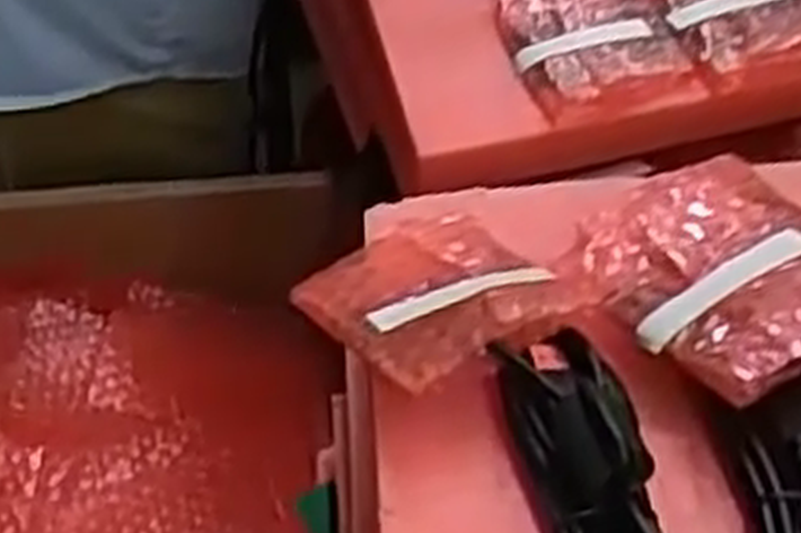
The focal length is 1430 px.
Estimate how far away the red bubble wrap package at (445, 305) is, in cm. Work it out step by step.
Edges: (349, 350), (577, 254)
Real size ≈ 8.3 cm
Apparent size = √((577 − 349)² + (350 − 254)²) = 247 px
Distance = focal length × real size ÷ apparent size = 1430 × 8.3 ÷ 247 = 48.1 cm
